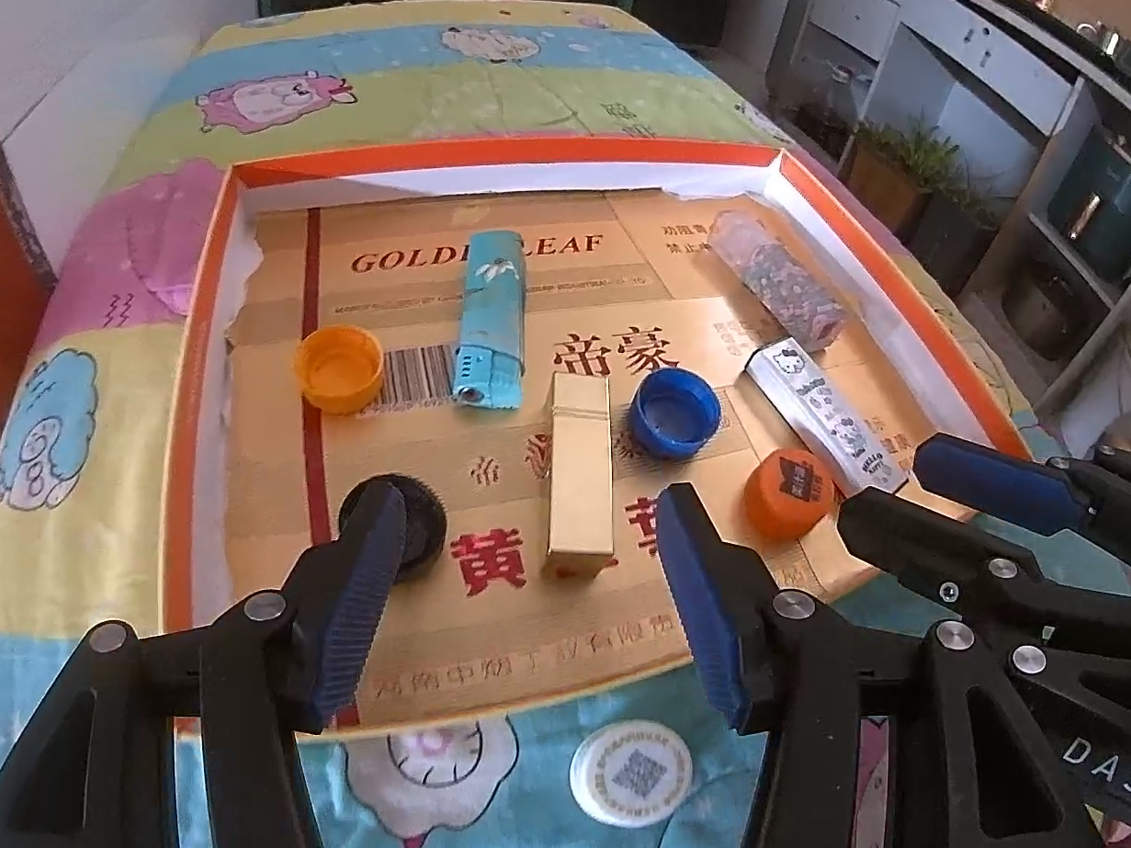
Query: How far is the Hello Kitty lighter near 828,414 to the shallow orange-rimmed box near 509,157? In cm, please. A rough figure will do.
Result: 18 centimeters
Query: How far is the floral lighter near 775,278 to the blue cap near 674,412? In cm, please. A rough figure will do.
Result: 9 centimeters
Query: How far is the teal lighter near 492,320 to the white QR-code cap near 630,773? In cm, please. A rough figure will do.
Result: 15 centimeters
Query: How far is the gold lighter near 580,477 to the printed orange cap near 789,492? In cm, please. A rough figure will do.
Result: 7 centimeters
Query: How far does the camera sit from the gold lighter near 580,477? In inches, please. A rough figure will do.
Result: 6 inches
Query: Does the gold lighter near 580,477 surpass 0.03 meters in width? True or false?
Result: false
